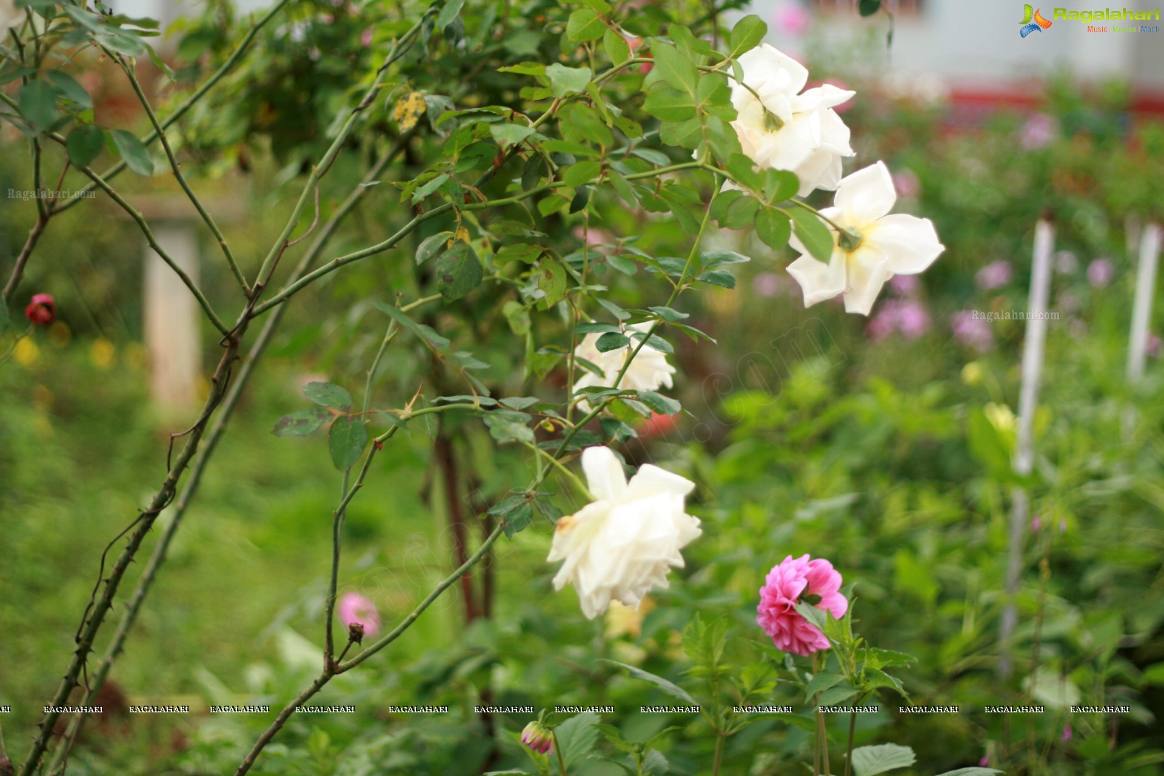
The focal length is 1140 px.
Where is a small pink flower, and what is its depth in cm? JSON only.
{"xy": [796, 590], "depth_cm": 76.2}
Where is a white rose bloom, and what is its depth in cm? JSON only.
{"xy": [623, 533], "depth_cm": 62.4}
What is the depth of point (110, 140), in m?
0.703
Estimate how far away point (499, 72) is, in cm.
97.8
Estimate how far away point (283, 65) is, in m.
1.132
